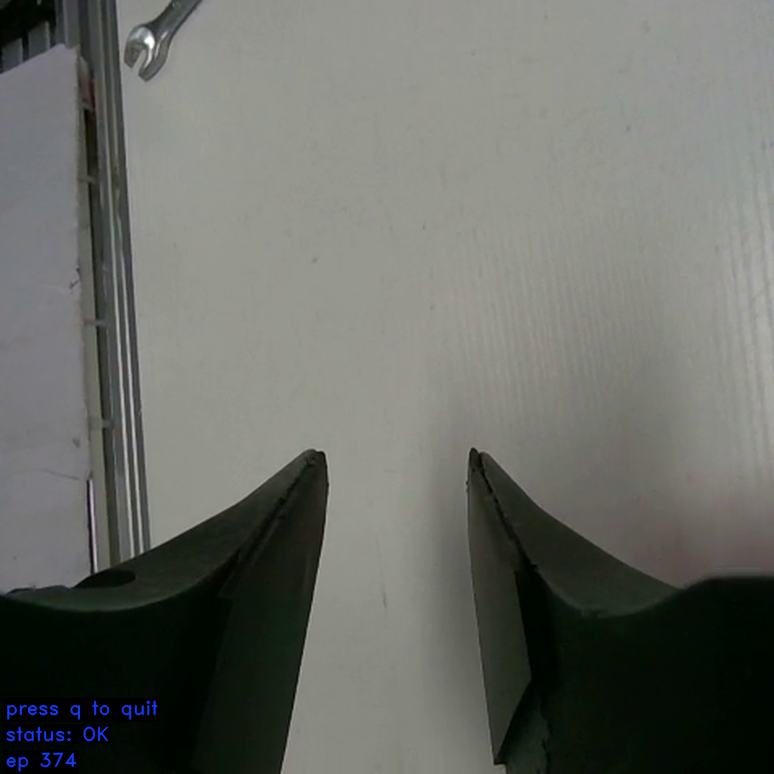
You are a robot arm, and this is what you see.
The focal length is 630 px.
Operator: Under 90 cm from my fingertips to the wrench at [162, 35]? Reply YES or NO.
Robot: YES
